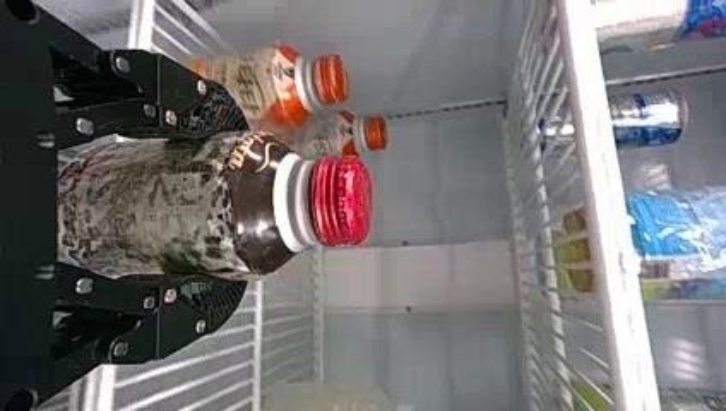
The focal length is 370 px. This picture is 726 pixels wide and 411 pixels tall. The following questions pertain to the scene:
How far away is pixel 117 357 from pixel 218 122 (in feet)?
0.288

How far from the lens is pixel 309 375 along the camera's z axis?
520mm

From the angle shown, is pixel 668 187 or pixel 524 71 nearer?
pixel 524 71

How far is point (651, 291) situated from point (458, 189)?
33.2 cm

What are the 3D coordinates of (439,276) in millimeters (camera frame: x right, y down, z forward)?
(96, 99, 507)

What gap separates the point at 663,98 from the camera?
339 millimetres

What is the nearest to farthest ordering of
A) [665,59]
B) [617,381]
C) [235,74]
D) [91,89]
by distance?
[91,89] → [617,381] → [235,74] → [665,59]

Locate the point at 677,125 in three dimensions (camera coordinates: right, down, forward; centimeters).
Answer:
(28.0, -7.1, 33.5)

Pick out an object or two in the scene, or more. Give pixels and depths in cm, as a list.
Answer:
- bottle (158, 206): 12.8 cm
- red cap (343, 202): 12.3 cm

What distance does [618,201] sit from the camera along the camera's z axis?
16.4 cm

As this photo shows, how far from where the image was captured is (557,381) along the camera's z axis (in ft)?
1.059

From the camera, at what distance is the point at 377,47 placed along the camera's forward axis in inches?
15.50

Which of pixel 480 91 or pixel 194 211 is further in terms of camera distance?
pixel 480 91

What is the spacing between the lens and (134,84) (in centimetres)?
11.2

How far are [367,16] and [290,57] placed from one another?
0.110 m

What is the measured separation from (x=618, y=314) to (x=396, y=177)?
413 millimetres

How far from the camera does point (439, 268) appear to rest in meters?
0.508

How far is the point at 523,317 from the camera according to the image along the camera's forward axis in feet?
1.494
